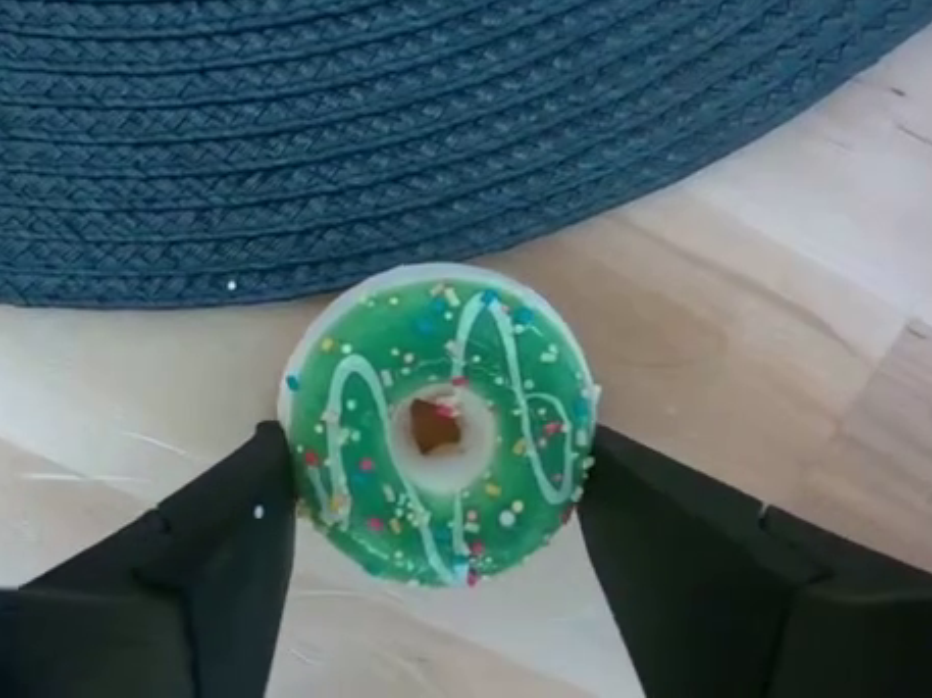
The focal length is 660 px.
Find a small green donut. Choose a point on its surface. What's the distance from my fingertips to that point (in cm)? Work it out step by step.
Where the fingertips would meet: at (438, 446), depth ~ 10.9 cm
Small green donut: at (441, 390), depth ~ 9.4 cm
Forward = object depth - fingertip depth = 9.4 - 10.9 = -1.5 cm
Right of the fingertips ~ -0.1 cm
Down from the fingertips ~ -1.0 cm
Distance = sqrt(forward**2 + right**2 + down**2) = sqrt((-1.5)**2 + (-0.1)**2 + (-1.0)**2) = 1.8 cm
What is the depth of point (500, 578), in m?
0.112
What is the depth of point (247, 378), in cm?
10.4
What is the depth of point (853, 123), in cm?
9.6
